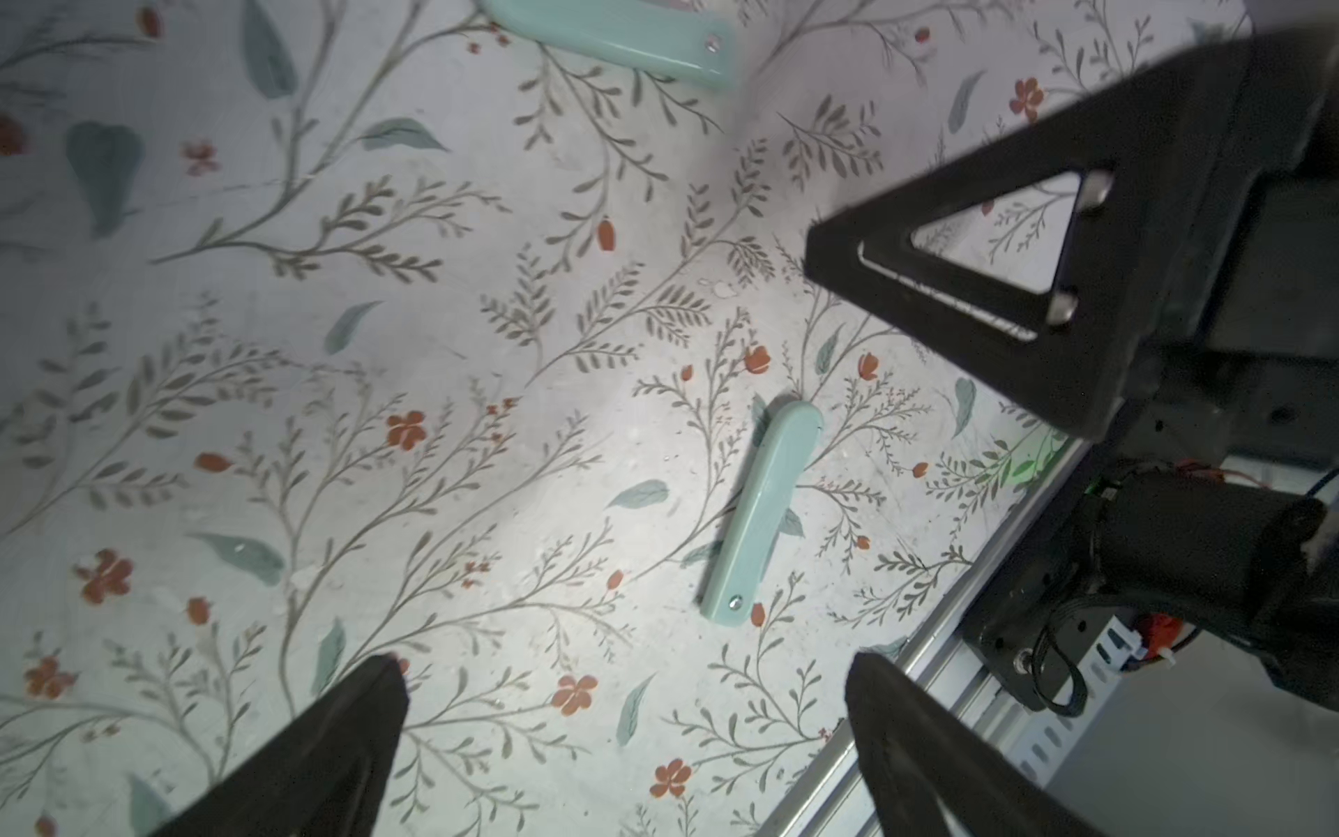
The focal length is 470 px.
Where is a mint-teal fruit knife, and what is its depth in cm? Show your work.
Pixel: (797, 425)
Opposite edges: (717, 622), (804, 402)
Size in the image = √((804 − 717)² + (622 − 402)²) = 237 px
Physical size ≈ 9.3 cm
Distance = focal length × physical size ÷ size in the image = 470 × 9.3 ÷ 237 = 18.4 cm
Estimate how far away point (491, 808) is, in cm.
19.0
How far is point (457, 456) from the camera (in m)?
0.172
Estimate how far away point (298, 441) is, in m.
0.160
